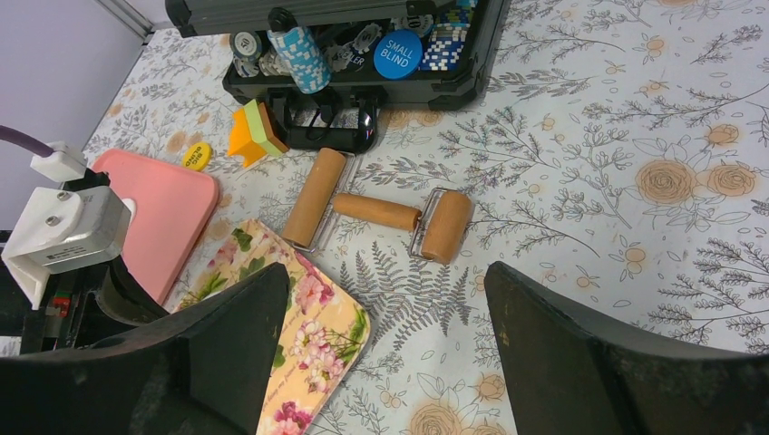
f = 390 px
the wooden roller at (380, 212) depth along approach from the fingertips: 15.9 centimeters
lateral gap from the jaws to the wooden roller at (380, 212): 0.7 centimeters left
